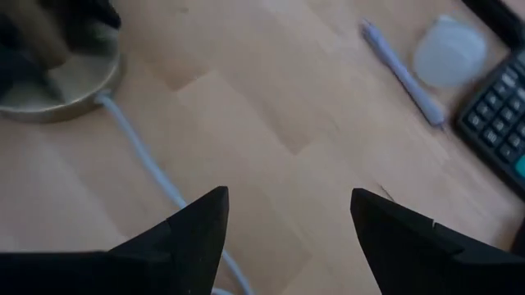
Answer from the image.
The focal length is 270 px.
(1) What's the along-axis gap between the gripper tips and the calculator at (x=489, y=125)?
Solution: approx. 175 millimeters
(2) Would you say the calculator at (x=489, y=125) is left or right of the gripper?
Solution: right
